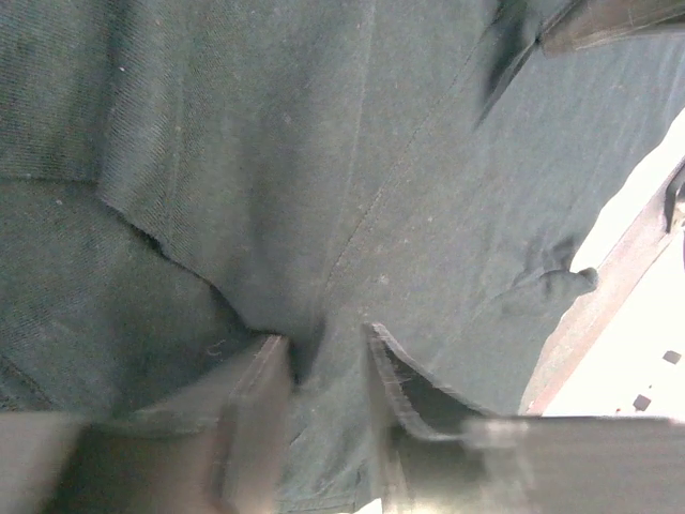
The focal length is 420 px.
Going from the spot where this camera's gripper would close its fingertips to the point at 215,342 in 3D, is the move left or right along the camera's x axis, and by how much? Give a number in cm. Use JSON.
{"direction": "left", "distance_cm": 3.8}

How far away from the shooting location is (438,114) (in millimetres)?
172

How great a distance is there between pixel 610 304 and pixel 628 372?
0.25m

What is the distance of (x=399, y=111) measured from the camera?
0.521 ft

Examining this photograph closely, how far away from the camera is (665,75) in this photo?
1.023ft

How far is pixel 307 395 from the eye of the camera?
0.588 ft

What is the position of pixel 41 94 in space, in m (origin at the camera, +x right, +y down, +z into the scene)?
(-0.069, -0.037, 0.092)

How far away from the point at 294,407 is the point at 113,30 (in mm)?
144

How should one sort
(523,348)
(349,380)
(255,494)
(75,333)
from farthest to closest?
(523,348) > (349,380) > (75,333) > (255,494)

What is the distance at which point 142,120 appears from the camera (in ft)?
0.33

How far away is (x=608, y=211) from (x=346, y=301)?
27.4cm

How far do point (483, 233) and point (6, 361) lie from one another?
0.21 meters

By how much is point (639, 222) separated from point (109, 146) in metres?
0.45

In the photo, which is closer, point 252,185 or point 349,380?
point 252,185

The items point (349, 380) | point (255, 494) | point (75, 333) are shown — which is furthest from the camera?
point (349, 380)

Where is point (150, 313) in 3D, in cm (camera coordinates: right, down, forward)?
(-6.0, 1.6, 12.5)

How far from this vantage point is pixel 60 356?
113 mm

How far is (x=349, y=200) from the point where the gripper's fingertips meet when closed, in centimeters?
4.9

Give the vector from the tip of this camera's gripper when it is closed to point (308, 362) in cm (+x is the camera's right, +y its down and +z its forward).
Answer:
(-0.9, 1.8, 2.5)

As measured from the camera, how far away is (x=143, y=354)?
12.8 centimetres

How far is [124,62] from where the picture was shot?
0.10 metres

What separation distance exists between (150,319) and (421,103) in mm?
125

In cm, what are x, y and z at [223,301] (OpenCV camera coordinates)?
(-4.2, 1.4, 14.0)

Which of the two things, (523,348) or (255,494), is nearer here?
(255,494)

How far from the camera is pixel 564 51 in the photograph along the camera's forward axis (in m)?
0.17

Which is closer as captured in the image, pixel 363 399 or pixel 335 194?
pixel 335 194

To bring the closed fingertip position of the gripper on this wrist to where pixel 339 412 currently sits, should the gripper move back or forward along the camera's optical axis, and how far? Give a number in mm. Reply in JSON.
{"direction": "forward", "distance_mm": 47}
